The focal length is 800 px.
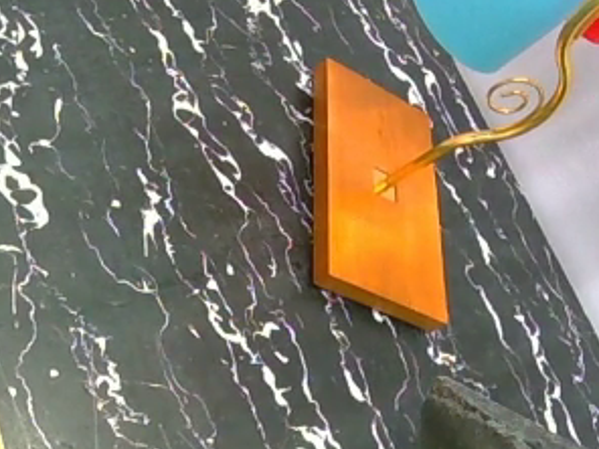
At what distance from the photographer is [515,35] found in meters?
0.469

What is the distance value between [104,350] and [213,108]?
0.227 meters

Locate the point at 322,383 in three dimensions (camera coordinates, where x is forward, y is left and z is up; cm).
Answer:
(54.6, -1.5, -10.9)

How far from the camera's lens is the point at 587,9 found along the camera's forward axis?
50.2cm

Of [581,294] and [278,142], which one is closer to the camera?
[278,142]

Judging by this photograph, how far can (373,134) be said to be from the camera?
0.678 m

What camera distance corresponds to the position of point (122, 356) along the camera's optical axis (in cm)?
45.3

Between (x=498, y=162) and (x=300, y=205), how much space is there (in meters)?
0.299

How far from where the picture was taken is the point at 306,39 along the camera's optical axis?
718 millimetres

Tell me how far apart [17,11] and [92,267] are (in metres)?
0.187

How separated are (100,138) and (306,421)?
0.758 feet

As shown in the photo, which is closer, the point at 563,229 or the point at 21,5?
the point at 21,5

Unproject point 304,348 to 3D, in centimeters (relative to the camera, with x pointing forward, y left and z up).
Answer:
(54.9, -0.3, -8.6)

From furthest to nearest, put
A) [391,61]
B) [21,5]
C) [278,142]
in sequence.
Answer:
[391,61], [278,142], [21,5]

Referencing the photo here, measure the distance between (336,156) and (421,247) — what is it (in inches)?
3.96

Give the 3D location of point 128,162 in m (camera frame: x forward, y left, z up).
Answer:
(0.523, 0.114, 0.041)

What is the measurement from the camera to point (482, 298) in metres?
0.712

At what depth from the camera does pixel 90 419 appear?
0.421 meters

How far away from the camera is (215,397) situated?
48.3 centimetres

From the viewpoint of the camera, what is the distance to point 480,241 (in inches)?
29.50

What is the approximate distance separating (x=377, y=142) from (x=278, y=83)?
95mm

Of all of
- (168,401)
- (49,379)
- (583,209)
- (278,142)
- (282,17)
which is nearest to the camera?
(49,379)

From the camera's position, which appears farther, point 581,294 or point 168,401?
point 581,294
